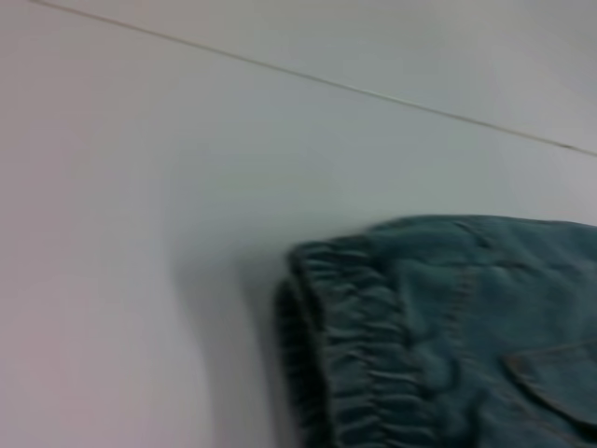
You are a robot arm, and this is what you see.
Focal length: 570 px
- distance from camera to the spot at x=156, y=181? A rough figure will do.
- 27 cm
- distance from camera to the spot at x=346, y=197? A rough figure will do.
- 33 cm
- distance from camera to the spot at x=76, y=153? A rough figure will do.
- 26 cm
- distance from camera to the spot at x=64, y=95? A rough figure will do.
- 28 cm
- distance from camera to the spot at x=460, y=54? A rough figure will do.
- 54 cm
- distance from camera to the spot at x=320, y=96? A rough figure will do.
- 38 cm
